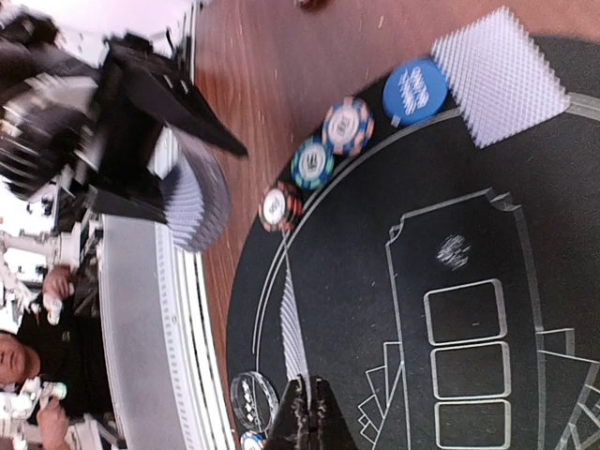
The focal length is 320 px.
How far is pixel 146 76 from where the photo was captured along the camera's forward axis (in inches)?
5.75

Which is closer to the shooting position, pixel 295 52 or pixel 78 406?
pixel 295 52

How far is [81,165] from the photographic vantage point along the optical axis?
0.17 m

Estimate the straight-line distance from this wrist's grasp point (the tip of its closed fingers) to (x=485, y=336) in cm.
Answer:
11.6

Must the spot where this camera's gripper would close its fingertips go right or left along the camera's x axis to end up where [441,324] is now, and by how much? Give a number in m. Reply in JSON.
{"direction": "right", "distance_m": 0.079}

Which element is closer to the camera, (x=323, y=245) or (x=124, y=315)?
(x=323, y=245)

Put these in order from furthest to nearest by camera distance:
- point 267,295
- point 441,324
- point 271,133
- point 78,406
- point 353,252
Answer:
point 78,406, point 271,133, point 267,295, point 353,252, point 441,324

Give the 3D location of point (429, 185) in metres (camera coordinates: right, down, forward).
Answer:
(0.077, -0.023, 0.186)

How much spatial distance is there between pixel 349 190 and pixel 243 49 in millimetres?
264

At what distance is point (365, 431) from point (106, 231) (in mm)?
748

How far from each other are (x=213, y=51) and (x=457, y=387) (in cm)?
50.0

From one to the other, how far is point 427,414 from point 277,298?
15.1 cm

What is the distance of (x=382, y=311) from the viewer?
198mm

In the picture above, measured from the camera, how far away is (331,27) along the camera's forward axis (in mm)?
262

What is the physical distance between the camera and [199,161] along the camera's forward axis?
0.459ft

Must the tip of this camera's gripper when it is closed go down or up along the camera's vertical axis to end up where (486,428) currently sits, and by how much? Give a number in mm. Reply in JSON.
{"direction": "down", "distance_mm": 66}

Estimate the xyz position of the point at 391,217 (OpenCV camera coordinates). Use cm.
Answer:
(5.6, -0.3, 20.2)

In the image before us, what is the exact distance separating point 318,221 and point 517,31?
0.659 ft

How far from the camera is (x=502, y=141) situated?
0.514ft

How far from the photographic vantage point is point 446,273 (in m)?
0.17

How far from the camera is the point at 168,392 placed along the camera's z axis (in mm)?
389

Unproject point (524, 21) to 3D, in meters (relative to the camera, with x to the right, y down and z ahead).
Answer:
(0.145, -0.133, 0.146)

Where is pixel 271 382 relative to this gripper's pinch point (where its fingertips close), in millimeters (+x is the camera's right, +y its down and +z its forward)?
(-31, 87, 165)

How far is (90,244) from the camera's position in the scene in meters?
0.74

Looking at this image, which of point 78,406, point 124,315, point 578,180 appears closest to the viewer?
point 578,180

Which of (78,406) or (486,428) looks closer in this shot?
(486,428)

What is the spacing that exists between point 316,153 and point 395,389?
181 millimetres
